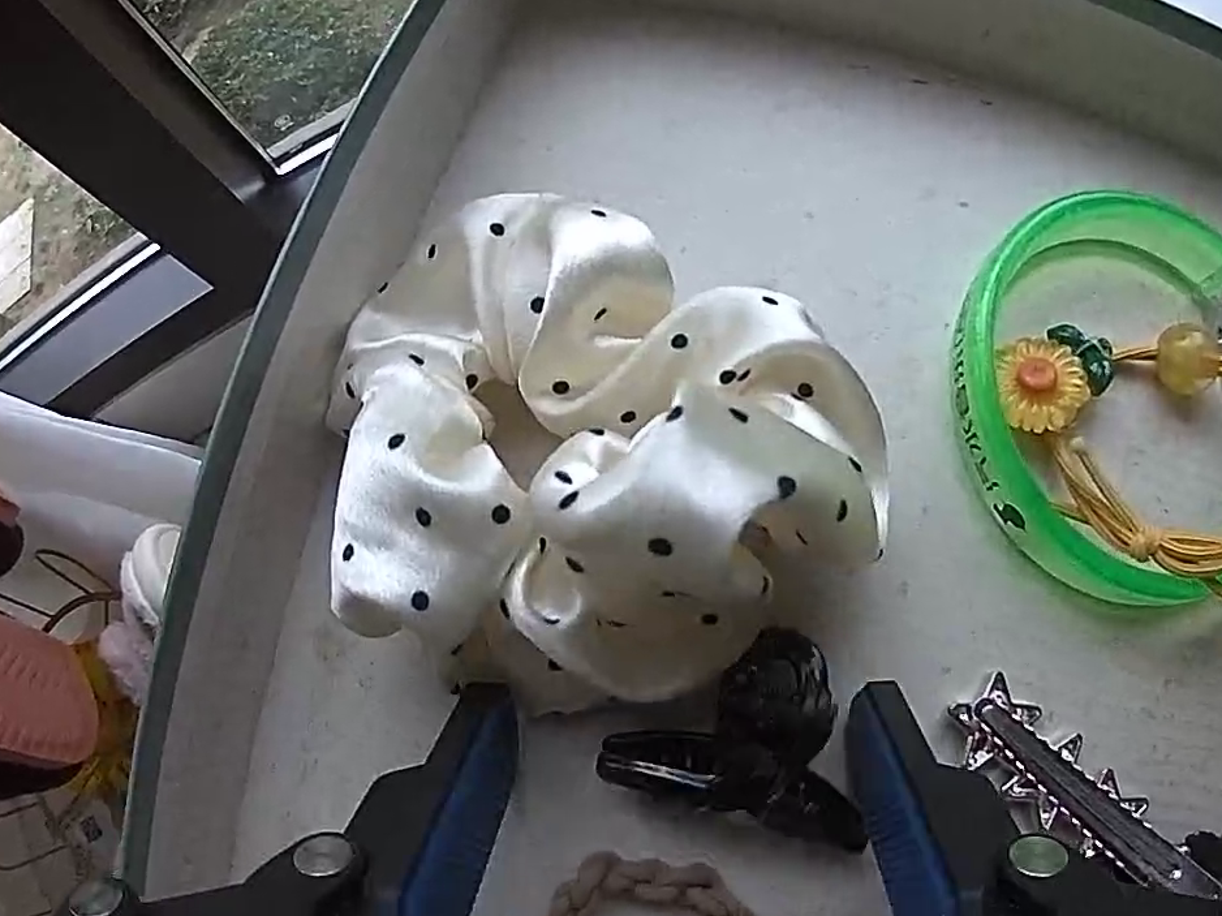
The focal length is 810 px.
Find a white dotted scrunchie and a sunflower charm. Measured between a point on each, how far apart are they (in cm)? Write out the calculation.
White dotted scrunchie: pixel (698, 447), depth ≈ 9.8 cm
Sunflower charm: pixel (1046, 388), depth ≈ 12.6 cm
Difference in the image plane ≈ 6.1 cm
Depth difference = 12.6 - 9.8 = 2.8 cm
Straight-line distance = √(difference in the image plane² + depth difference²) = √(6.1² + 2.8²) = 6.7 cm
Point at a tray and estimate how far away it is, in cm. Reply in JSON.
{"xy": [829, 100], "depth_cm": 14.8}
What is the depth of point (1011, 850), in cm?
7.3
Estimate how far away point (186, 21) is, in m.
1.533
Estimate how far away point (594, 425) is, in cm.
11.2
